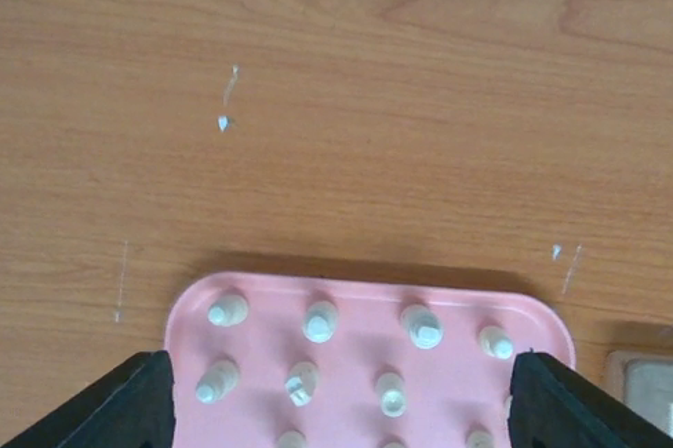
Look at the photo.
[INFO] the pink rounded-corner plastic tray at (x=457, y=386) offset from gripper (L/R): Right: 63 millimeters.
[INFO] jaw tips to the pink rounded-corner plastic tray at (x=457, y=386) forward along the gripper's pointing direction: 151 millimeters.
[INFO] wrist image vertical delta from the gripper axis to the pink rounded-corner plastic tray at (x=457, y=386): Down: 151 millimeters.
